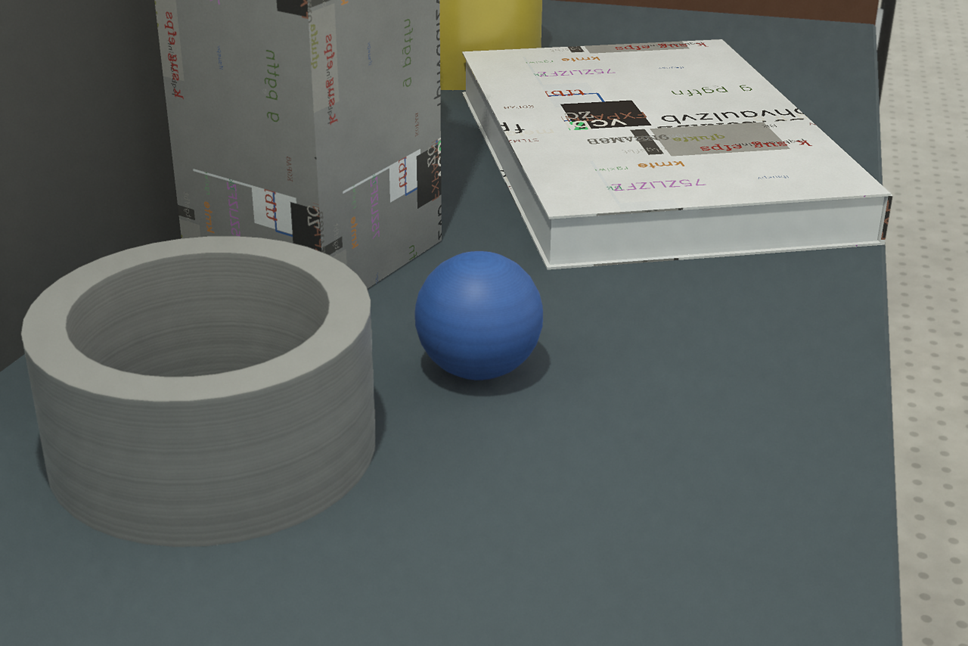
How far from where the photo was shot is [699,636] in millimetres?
343

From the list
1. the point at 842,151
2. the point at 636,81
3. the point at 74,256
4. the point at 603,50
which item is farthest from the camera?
the point at 603,50

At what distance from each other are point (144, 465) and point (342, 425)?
5.6 cm

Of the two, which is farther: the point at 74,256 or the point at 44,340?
the point at 74,256

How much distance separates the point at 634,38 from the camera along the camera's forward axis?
31.01 inches

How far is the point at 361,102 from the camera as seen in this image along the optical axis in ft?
1.55

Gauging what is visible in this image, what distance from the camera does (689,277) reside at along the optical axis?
0.52 m

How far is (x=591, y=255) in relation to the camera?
0.53m

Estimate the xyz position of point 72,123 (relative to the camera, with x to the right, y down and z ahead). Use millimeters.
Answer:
(-143, -69, 466)

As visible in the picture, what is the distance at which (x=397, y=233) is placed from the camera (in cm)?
51.5

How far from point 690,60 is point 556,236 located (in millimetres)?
203

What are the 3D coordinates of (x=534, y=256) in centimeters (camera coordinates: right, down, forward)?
(2.0, -2.7, 53.5)

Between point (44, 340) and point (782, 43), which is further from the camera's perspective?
point (782, 43)

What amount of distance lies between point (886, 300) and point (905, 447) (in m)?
1.36

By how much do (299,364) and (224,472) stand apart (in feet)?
0.12

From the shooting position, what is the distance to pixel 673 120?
60.5cm

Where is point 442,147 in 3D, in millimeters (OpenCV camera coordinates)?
(-20, -83, 635)

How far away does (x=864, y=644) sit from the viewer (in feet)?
1.12

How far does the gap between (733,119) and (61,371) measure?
0.35 metres

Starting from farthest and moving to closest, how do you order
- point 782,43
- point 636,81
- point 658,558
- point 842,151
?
point 782,43 > point 636,81 > point 842,151 > point 658,558

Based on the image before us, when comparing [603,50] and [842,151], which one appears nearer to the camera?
[842,151]

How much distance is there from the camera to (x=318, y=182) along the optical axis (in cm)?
46.3

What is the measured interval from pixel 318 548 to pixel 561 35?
0.49m
